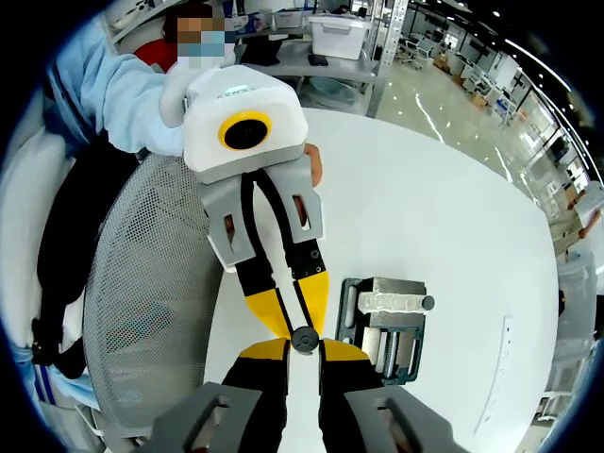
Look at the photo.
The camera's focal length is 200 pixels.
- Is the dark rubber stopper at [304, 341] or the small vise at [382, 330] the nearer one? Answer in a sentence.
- The dark rubber stopper is closer to the camera.
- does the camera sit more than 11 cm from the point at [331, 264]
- Yes.
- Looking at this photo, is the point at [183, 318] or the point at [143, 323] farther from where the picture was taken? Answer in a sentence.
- The point at [183, 318] is the farther one.
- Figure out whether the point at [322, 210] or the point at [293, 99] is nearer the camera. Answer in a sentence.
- I'd say the point at [293, 99].
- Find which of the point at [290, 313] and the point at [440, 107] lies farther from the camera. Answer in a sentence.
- The point at [440, 107] is more distant.
